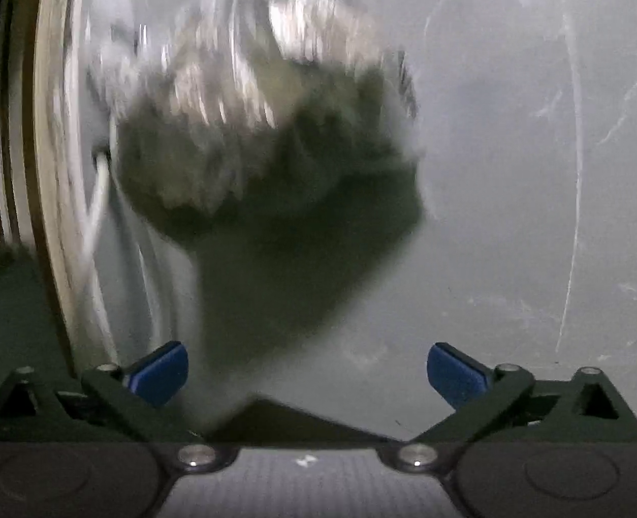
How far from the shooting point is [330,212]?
1.285 ft

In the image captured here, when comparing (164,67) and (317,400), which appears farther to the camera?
(317,400)

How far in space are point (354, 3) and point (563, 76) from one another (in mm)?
183

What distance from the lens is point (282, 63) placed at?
22.9cm

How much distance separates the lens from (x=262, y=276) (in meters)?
0.465

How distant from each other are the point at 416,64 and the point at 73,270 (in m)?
0.556

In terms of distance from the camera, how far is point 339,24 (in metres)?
0.221

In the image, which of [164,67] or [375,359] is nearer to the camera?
[164,67]

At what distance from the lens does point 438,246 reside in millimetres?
342

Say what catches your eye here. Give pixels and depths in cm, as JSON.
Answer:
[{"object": "blurred plastic bag", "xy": [262, 105], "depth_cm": 23.8}]

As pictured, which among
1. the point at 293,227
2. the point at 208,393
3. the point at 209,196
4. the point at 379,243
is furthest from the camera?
the point at 208,393

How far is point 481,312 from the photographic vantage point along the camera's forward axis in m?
0.334

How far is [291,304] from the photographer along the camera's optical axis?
17.80 inches

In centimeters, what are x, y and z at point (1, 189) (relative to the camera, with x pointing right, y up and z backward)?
(-133.6, 28.5, -115.5)

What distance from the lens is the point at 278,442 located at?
43.4 centimetres

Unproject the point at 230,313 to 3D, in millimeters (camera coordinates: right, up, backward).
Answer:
(-122, -76, -515)

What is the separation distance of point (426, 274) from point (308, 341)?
0.175 meters

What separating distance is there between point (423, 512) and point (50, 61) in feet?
2.188
